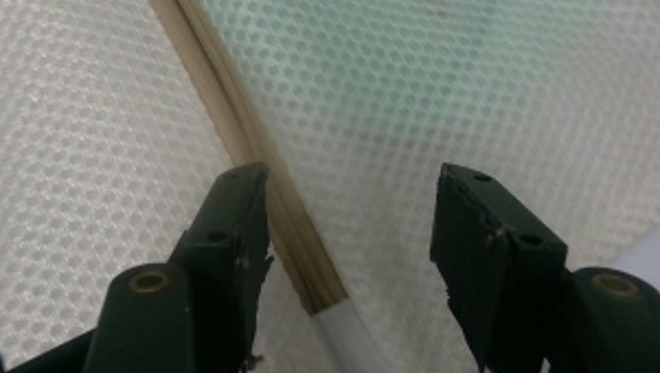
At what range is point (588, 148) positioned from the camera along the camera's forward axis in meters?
0.146

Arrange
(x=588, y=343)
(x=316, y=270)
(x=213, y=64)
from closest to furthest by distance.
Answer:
(x=588, y=343) < (x=316, y=270) < (x=213, y=64)

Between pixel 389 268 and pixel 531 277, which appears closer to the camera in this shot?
pixel 531 277

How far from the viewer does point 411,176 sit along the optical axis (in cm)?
12.7

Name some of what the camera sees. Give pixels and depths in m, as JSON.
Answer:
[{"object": "zipper strip", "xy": [279, 205], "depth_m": 0.119}]

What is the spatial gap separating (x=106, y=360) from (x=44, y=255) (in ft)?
0.267

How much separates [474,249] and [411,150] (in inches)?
2.15

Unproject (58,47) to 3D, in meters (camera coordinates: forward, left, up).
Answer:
(0.137, 0.082, 0.042)

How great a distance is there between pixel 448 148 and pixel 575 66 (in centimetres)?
5.4

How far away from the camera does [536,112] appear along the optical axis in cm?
14.7

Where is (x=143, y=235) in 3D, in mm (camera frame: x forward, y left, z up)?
(108, 43, -11)

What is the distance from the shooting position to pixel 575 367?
0.220 feet

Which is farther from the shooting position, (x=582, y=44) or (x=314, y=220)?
(x=582, y=44)

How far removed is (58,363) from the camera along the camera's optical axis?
6.3 centimetres

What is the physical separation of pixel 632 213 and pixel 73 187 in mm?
158

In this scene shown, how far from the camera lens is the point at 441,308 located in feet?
0.377

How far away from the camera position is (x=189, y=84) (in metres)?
0.140

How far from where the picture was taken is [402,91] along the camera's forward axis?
14.3 centimetres
